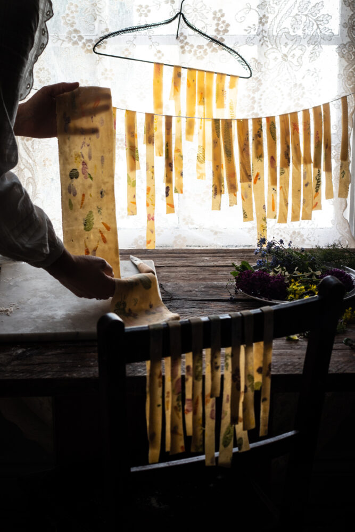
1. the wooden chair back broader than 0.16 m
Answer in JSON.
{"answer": true}
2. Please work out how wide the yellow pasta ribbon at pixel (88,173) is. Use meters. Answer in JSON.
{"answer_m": 0.13}
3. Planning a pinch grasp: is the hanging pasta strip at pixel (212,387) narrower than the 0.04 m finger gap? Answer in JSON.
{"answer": true}
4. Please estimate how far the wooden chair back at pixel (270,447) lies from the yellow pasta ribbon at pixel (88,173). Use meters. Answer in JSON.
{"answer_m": 0.83}
